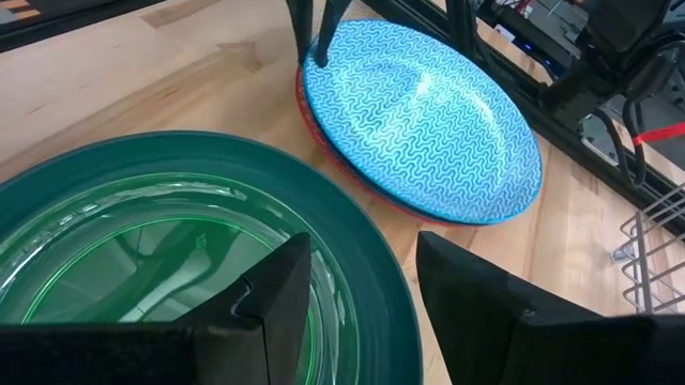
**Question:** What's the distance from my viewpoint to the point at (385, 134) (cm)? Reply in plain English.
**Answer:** From the lens, the point at (385, 134) is about 26.0 cm away.

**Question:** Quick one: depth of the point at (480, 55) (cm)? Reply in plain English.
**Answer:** The z-distance from the camera to the point at (480, 55) is 39.8 cm.

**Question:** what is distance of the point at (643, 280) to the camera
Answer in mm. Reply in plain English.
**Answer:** The point at (643, 280) appears at a camera distance of 296 mm.

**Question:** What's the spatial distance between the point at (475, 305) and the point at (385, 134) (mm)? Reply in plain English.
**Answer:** The distance of the point at (475, 305) from the point at (385, 134) is about 201 mm.

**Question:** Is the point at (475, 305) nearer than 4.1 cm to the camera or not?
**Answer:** No

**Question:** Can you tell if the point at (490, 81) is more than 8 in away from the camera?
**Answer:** Yes

